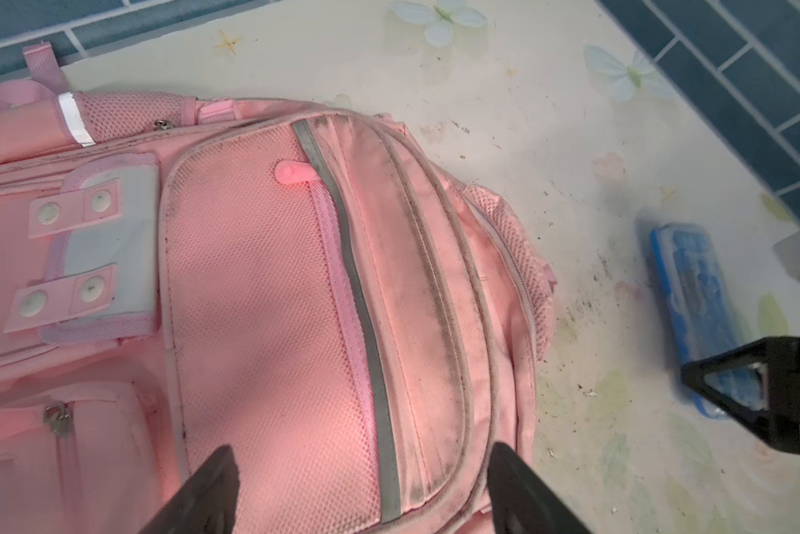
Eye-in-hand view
from the camera's view, the blue case at pixel [704, 324] is, relative to the dull grey strip at pixel [301, 128], on the right.
The vertical direction in the picture that takes the blue case at pixel [704, 324] to the dull grey strip at pixel [301, 128] is up.
